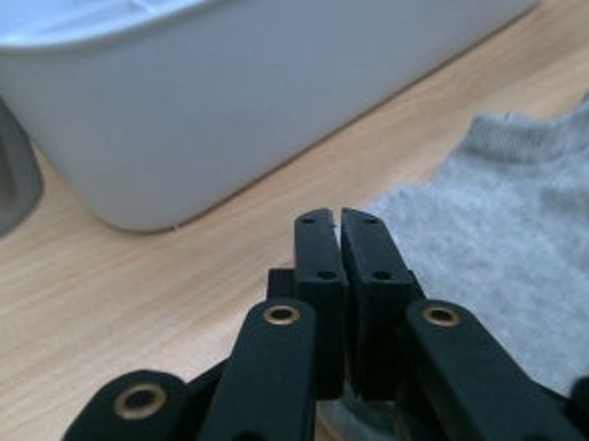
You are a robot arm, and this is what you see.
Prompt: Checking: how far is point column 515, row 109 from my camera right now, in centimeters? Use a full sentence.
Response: Seen from the camera, point column 515, row 109 lies at a depth of 19.9 centimeters.

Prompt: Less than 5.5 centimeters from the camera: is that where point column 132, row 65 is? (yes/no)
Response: No.

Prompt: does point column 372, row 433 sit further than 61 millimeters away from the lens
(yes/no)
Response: Yes.

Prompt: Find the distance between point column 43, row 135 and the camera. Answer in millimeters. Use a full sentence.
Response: The estimated depth of point column 43, row 135 from the camera is 132 millimeters.

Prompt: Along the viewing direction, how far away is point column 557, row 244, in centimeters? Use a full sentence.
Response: Point column 557, row 244 is at a depth of 13.6 centimeters.

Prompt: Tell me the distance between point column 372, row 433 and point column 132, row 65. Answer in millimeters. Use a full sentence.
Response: The straight-line distance between point column 372, row 433 and point column 132, row 65 is 106 millimeters.

